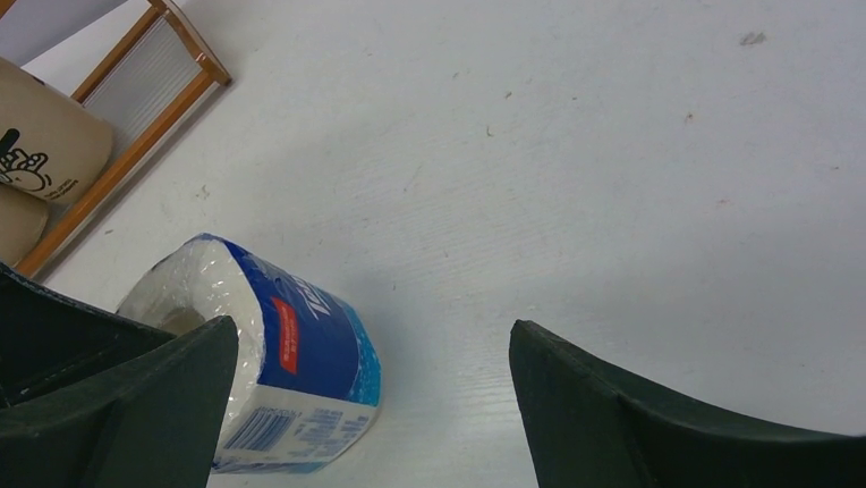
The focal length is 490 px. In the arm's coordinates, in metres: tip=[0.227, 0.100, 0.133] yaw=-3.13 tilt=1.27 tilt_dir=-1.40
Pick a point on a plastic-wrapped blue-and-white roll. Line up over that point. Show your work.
Plastic-wrapped blue-and-white roll: at (303, 398)
Spot straight below the gripper: (492, 381)
Error right in the image ≈ -0.065 m
Error up in the image ≈ -0.012 m
Image right, in the arm's axes = (cos(yaw), sin(yaw)) = (cos(-3.13), sin(-3.13)) = (-1.000, -0.012)
Image up, in the arm's axes = (-sin(yaw), cos(yaw)) = (0.012, -1.000)
Move = error right * image right + error up * image up = -0.065 * (-1.000, -0.012) + (-0.012) * (0.012, -1.000) = (0.065, 0.013) m
New position = tip + move = (0.227, 0.100) + (0.065, 0.013) = (0.292, 0.113) m
Length of the move = sqrt(0.065^2 + 0.013^2) = 0.066 m
Already lined up (within 0.02 m)? 0.066 >= 0.02, so no
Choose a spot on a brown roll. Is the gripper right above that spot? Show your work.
Brown roll: at (9, 126)
Spot straight below the gripper: (492, 381)
Error right in the image ≈ -0.368 m
Error up in the image ≈ 0.223 m
Image right, in the arm's axes = (cos(yaw), sin(yaw)) = (cos(-3.13), sin(-3.13)) = (-1.000, -0.012)
Image up, in the arm's axes = (-sin(yaw), cos(yaw)) = (0.012, -1.000)
Move = error right * image right + error up * image up = -0.368 * (-1.000, -0.012) + 0.223 * (0.012, -1.000) = (0.371, -0.219) m
New position = tip + move = (0.227, 0.100) + (0.371, -0.219) = (0.598, -0.119) m
Length of the move = sqrt(0.371^2 + (-0.219)^2) = 0.431 m
Lined up (within 0.02 m)? 0.431 >= 0.02, so no
